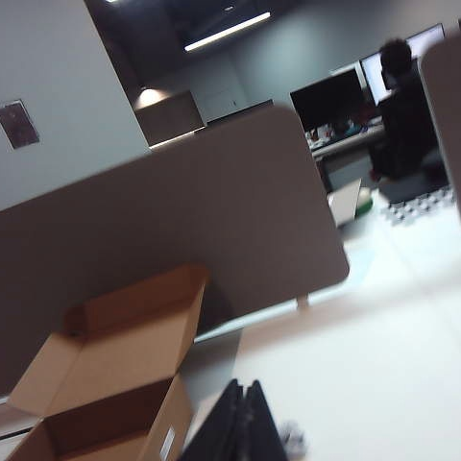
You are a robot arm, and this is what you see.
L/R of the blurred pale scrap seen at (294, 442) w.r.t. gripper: right
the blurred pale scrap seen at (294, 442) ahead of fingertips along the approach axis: 0.21 metres
